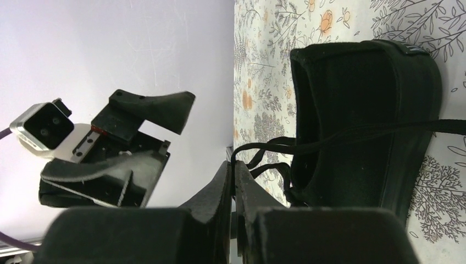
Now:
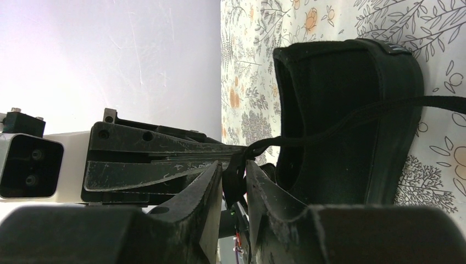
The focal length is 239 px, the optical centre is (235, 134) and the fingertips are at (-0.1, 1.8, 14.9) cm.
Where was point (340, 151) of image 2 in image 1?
[355, 151]
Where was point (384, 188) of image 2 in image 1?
[400, 189]
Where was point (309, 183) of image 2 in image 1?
[323, 182]
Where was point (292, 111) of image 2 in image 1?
[308, 111]
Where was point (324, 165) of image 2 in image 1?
[339, 165]
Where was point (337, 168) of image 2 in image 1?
[352, 167]
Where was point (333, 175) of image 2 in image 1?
[348, 174]
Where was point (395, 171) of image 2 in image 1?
[411, 172]
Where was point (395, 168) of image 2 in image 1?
[411, 169]
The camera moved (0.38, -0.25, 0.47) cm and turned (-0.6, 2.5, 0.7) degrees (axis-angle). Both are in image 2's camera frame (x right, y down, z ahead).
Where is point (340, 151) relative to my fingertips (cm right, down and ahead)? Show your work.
Same point in image 1: (355, 151)
Lens distortion: small
With the camera's turn undone = (355, 151) rotated by (0.6, -2.5, -0.7) degrees = (342, 147)
Shift in y = 147 - 151 = -4 px, too small to triangulate
Depth ≈ 13.6 cm
Right of the camera = (x - centre x) × depth / focal length = (340 - 235) × 13.6 / 239 = 6.0 cm
Down from the camera = (y - centre y) × depth / focal length = (151 - 134) × 13.6 / 239 = 1.0 cm
From the fingertips = (right, down, depth) - fingertips = (6.0, 1.0, 13.6) - (-0.1, 1.8, 14.9) = (6.1, -0.8, -1.3) cm
Would the fingertips close on that exact spot? no
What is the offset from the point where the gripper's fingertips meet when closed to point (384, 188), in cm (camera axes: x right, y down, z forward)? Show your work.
Same point in image 1: (400, 189)
Lens distortion: small
With the camera's turn undone = (400, 189) rotated by (0.6, -2.5, -0.7) degrees = (385, 183)
Shift in y = 183 - 188 = -5 px, too small to triangulate
Depth ≈ 14.5 cm
Right of the camera ≈ 9.2 cm
Down from the camera ≈ 3.3 cm
From the fingertips = (right, down, depth) - fingertips = (9.2, 3.3, 14.5) - (-0.1, 1.8, 14.9) = (9.3, 1.5, -0.4) cm
Would the fingertips close on that exact spot? no
